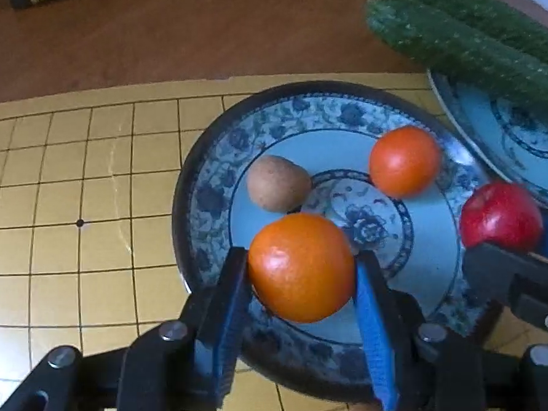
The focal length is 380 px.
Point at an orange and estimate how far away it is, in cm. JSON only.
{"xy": [301, 263], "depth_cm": 10.3}
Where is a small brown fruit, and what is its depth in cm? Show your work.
Position in the image: (277, 184)
Endpoints: (249, 168), (302, 201)
Size in pixels = sqrt((302 - 249)^2 + (201 - 168)^2) = 62 px
Physical size ≈ 2.5 cm
Depth = focal length * physical size / size in pixels = 380 * 2.5 / 62 = 15.3 cm
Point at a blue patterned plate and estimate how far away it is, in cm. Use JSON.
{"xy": [325, 127], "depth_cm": 18.7}
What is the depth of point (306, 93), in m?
0.19
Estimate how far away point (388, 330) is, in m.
0.08
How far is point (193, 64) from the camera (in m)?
0.21
